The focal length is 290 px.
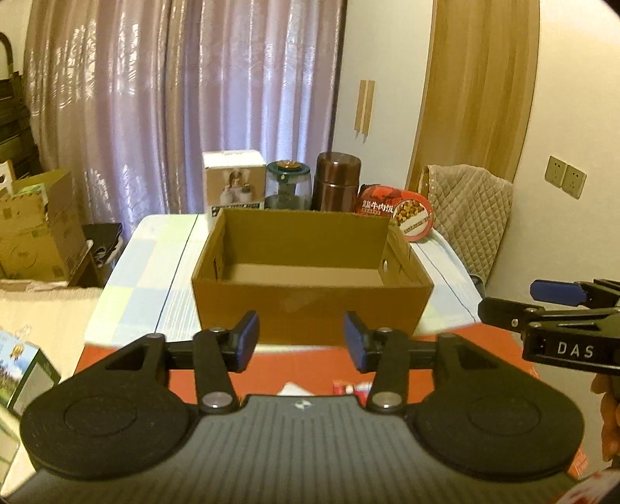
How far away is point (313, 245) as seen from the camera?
571 mm

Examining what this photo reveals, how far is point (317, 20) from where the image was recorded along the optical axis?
1.138 m

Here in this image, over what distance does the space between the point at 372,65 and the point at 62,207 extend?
4.366ft

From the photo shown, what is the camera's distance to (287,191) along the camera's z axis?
0.646m

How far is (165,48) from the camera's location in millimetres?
1050

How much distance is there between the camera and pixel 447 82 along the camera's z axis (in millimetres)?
642

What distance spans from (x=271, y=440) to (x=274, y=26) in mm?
1543

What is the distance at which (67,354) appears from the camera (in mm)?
569

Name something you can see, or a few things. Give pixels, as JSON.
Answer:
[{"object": "cardboard box", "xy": [310, 279]}]

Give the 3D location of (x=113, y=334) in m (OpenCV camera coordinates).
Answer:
(-0.312, 0.145, 0.386)

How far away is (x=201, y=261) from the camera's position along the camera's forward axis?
37.7 cm

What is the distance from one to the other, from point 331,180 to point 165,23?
1233 mm

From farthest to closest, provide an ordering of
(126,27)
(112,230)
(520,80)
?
1. (112,230)
2. (126,27)
3. (520,80)

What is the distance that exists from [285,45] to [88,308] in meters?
1.394

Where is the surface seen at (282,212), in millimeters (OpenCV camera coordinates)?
(-37, -61, 528)

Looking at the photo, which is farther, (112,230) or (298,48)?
(112,230)

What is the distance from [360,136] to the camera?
110.3 cm

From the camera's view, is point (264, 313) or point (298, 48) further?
point (298, 48)
